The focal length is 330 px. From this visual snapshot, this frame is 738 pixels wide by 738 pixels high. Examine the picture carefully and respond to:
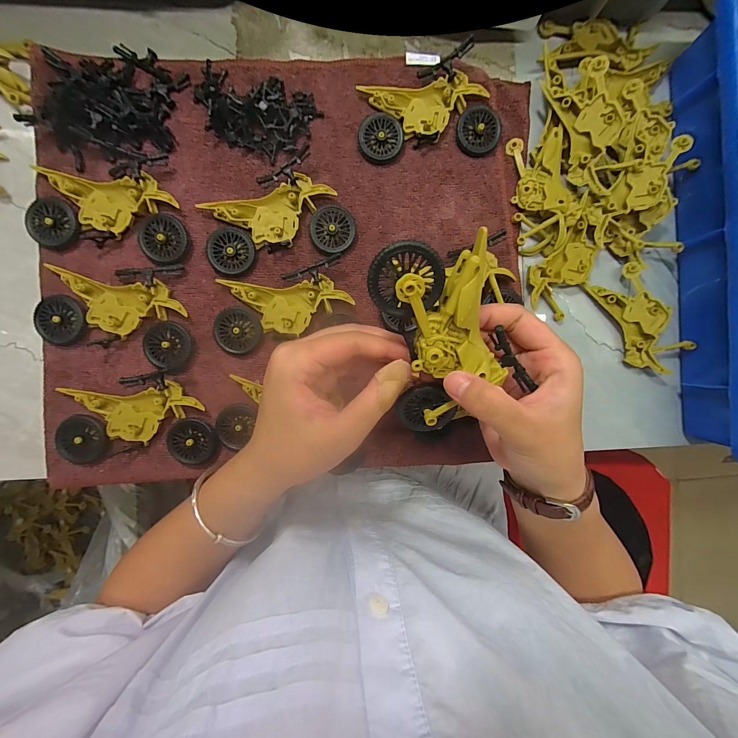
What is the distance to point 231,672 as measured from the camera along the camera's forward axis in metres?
0.150

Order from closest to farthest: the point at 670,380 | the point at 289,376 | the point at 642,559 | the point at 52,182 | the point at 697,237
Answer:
the point at 289,376 < the point at 52,182 < the point at 697,237 < the point at 670,380 < the point at 642,559

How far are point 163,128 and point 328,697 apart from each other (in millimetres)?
385

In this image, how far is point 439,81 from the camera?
0.267m

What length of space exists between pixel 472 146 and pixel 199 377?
0.299m

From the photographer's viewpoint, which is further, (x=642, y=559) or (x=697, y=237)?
(x=642, y=559)

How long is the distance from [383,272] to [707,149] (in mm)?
312

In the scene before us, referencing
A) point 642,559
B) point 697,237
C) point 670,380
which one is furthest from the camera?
point 642,559

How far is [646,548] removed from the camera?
1.872 ft

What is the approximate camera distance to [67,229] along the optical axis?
25.1 cm

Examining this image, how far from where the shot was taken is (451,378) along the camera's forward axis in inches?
6.94

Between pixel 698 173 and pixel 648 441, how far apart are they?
233 millimetres

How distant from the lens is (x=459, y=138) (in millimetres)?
273

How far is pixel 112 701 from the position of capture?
0.487ft

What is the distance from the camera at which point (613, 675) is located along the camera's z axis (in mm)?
168

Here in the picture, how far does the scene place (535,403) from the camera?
180 millimetres

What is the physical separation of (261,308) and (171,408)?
0.106m

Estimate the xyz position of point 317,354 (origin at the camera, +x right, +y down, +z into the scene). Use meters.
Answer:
(-0.027, -0.008, 0.174)

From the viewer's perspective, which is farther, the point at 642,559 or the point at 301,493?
the point at 642,559

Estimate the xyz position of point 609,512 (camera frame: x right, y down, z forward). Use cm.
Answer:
(43.9, 26.2, 59.5)

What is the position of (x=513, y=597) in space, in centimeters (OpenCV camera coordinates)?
(8.8, 13.9, 19.9)

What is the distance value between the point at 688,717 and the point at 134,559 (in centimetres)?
33.3

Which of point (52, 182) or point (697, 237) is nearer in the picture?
point (52, 182)
